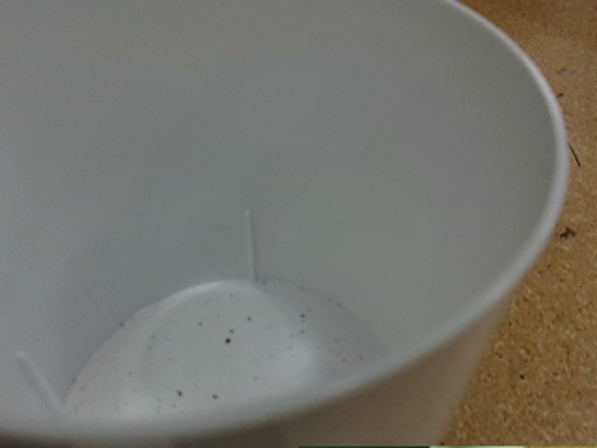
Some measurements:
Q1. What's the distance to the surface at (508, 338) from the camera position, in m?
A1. 0.215 m or so.

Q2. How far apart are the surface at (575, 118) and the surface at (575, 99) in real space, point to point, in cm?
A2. It's about 1.9 cm.

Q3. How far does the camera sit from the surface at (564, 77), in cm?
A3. It's about 35.1 cm away.

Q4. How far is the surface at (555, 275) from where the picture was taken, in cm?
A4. Estimated at 23.8 cm.

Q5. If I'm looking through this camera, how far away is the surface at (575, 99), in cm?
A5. I'd say 33.3 cm.

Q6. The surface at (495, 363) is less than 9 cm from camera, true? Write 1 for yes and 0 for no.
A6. 0

